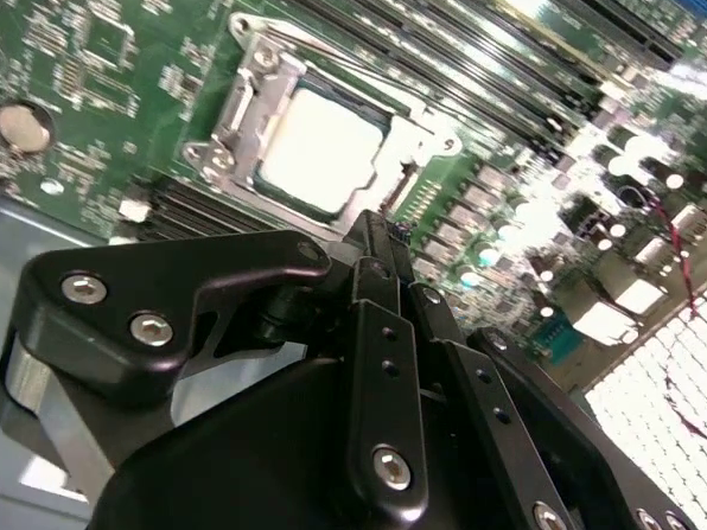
From the camera's viewpoint, the farther of the spot at (543, 254) and the spot at (437, 521) is the spot at (543, 254).
From the look of it, the spot at (447, 415) is 8.9 cm from the camera.
From the lens, the spot at (445, 282) is about 23.7 cm away.
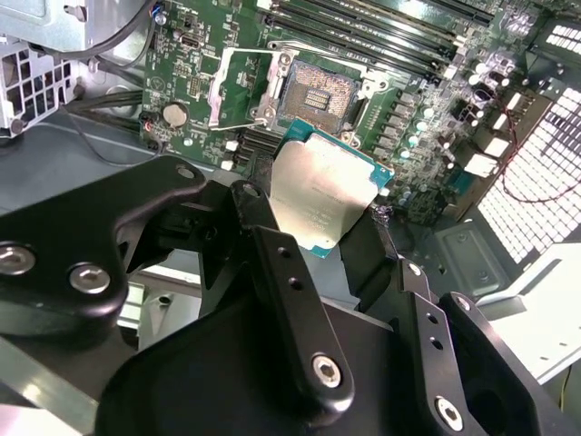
From the camera's viewpoint, the farther of the spot at (380, 103) and the spot at (329, 336) is the spot at (380, 103).
From the look of it, the spot at (447, 72) is 27.2 cm from the camera.
From the lens, the spot at (505, 91) is about 29.0 cm away.
